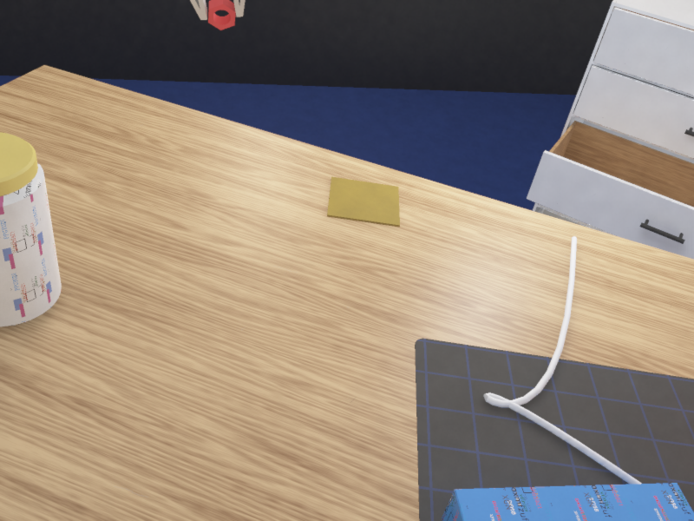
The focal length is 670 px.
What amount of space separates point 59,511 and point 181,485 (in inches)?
3.16

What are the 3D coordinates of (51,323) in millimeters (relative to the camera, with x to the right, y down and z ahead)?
(-255, 54, 576)

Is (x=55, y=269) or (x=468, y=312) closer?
(x=55, y=269)

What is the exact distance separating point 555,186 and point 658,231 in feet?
0.86

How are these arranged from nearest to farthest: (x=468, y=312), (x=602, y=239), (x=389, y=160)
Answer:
1. (x=468, y=312)
2. (x=602, y=239)
3. (x=389, y=160)

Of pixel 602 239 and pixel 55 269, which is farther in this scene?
pixel 602 239

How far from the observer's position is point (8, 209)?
1.634 feet

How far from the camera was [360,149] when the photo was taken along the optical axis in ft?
8.00

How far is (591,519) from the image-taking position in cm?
45.6

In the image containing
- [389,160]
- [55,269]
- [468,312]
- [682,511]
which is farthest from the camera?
[389,160]

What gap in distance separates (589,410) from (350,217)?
328 mm

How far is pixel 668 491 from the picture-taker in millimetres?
484

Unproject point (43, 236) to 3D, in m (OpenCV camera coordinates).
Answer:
(-0.246, -0.019, 0.542)

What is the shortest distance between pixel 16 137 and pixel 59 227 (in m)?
0.16

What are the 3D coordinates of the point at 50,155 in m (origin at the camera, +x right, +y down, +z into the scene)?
(-0.345, -0.122, 0.778)

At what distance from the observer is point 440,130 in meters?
2.66

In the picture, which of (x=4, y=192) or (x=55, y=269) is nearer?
(x=4, y=192)

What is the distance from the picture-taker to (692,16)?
1.65 m

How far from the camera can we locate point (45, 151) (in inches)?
30.85

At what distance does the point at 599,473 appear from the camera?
1.757ft

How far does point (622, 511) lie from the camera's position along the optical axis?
46.5cm

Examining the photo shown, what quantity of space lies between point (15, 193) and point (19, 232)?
3.2 centimetres

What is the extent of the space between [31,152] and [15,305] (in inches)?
5.02
